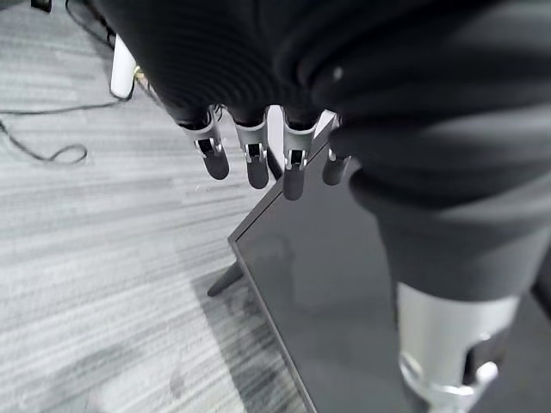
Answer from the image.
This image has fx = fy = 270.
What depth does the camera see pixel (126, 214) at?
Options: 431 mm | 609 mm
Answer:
609 mm
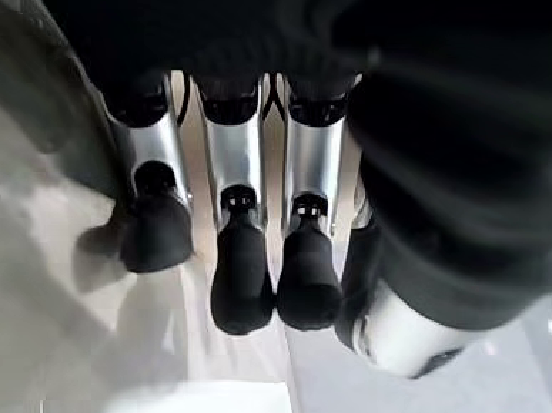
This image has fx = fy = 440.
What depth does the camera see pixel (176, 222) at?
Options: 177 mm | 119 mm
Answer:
119 mm
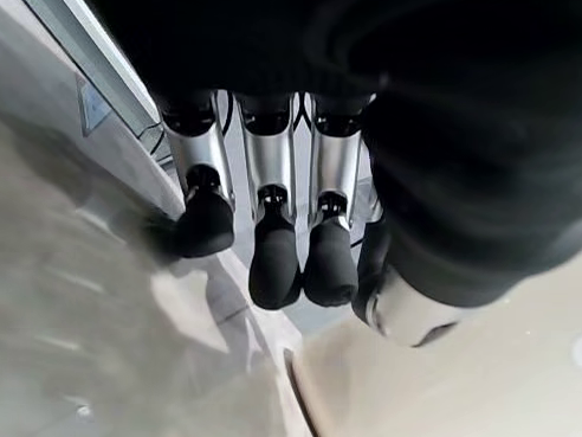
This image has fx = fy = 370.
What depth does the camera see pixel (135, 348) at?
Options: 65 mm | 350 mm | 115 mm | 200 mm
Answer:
65 mm
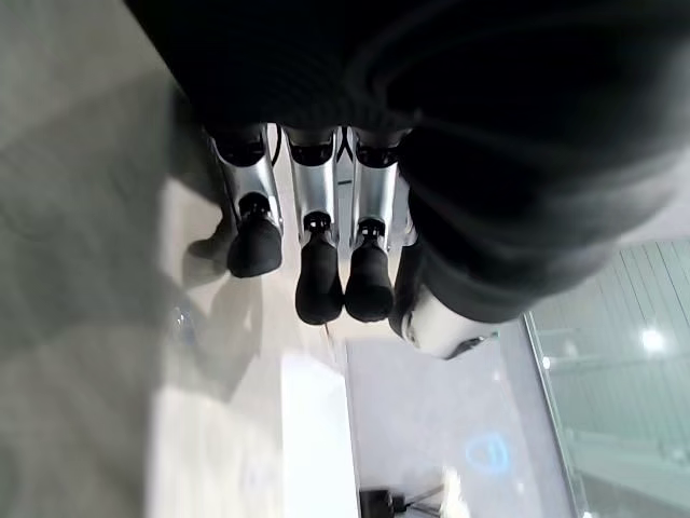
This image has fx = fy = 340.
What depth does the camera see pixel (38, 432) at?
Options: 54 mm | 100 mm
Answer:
54 mm
